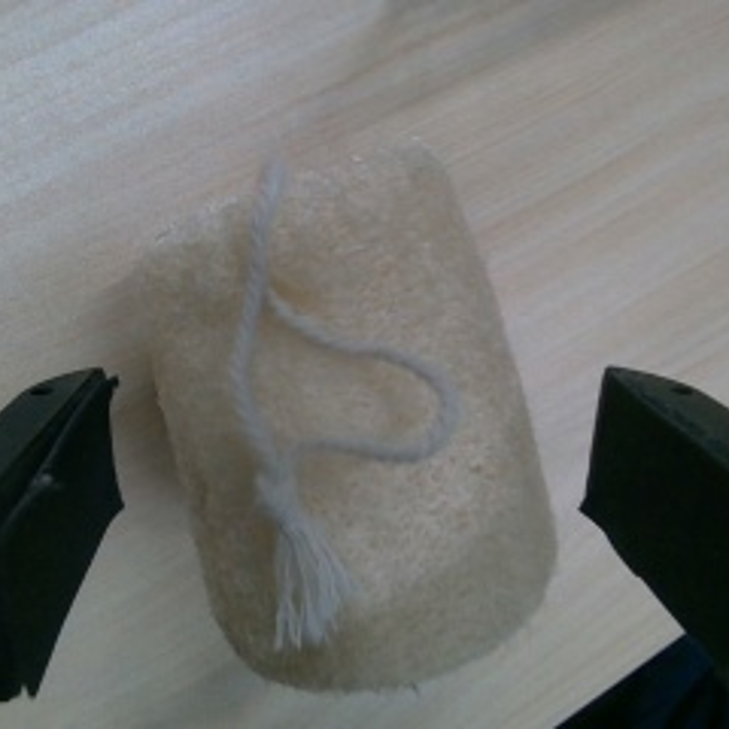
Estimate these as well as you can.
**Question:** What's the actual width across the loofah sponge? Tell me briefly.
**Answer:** Just about 5.4 cm.

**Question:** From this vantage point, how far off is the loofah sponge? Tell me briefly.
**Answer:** I'd say 9.3 cm.

